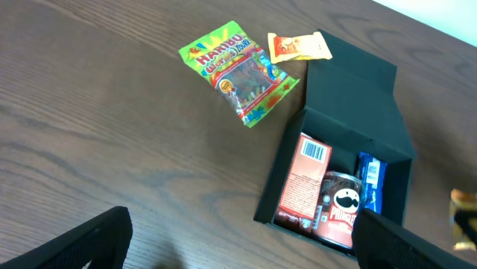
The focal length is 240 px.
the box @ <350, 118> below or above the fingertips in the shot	Above.
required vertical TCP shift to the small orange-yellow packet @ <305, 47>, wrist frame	Up by 0.018 meters.
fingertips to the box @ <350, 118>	0.352 meters.
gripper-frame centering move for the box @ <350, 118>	Right by 0.179 meters, down by 0.076 meters.
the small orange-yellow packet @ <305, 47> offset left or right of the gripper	Right by 0.127 meters.
